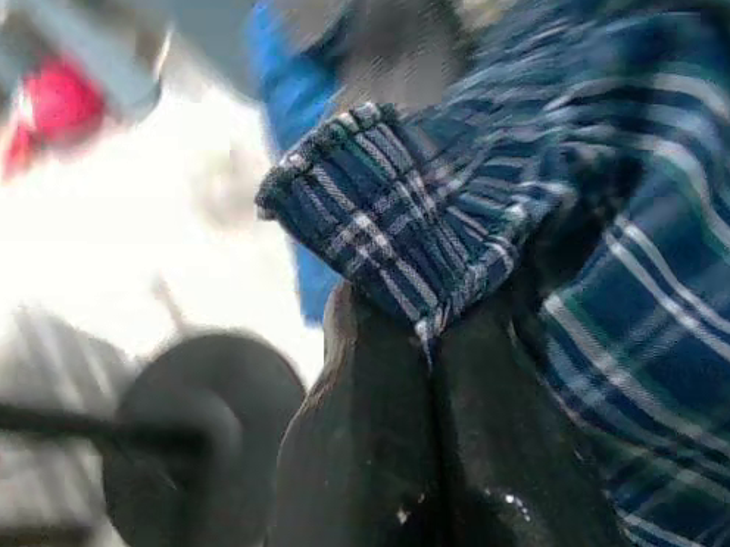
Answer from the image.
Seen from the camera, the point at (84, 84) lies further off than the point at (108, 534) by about 172 mm.
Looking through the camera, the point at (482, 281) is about 80 mm away.
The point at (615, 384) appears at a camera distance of 84 mm.
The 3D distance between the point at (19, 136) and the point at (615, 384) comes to 1162 mm.
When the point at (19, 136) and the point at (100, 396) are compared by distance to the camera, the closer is the point at (100, 396).
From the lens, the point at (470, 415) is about 64 mm away.
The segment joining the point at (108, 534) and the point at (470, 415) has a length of 897 mm.
